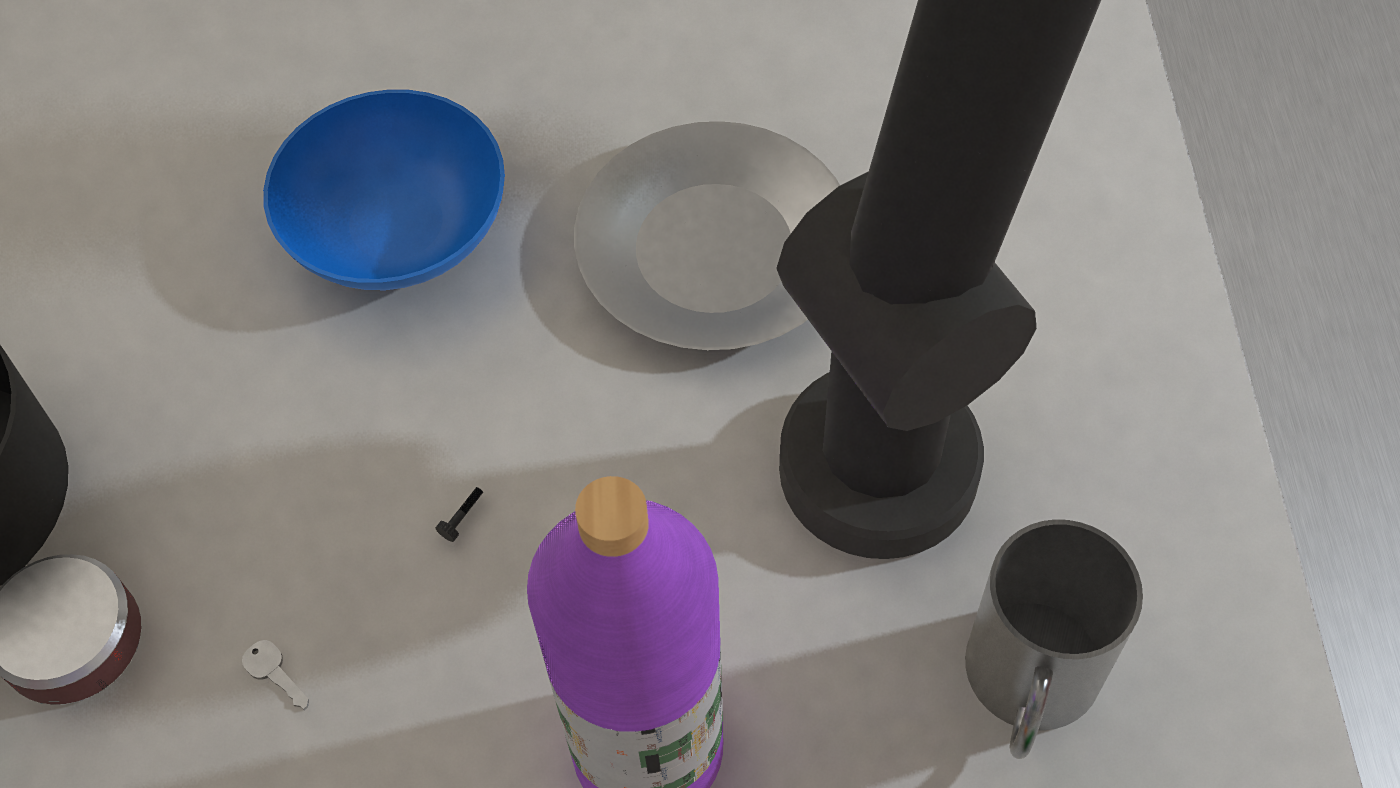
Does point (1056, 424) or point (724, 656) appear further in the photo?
point (1056, 424)

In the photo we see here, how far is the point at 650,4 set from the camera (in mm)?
1252

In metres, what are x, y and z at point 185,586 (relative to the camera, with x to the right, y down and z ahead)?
(-0.316, 0.118, 1.020)

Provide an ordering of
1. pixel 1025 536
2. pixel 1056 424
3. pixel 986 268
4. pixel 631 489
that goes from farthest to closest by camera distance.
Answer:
pixel 1056 424 > pixel 1025 536 > pixel 986 268 > pixel 631 489

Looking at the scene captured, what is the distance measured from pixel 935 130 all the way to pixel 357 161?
1.825 feet

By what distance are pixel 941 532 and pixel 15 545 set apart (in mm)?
562

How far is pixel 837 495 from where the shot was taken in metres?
1.002

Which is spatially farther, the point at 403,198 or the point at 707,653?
the point at 403,198

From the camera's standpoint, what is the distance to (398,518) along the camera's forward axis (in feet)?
3.411

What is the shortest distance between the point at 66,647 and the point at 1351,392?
1399 mm

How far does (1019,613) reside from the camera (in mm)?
994

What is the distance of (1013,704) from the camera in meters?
0.939

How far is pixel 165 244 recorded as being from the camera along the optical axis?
3.772ft

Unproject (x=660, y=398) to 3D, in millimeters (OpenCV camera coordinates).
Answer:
(-26, 3, 1079)

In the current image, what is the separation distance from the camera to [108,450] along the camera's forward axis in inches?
42.08

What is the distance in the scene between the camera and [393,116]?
3.817 feet

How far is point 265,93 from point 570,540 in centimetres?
62.6
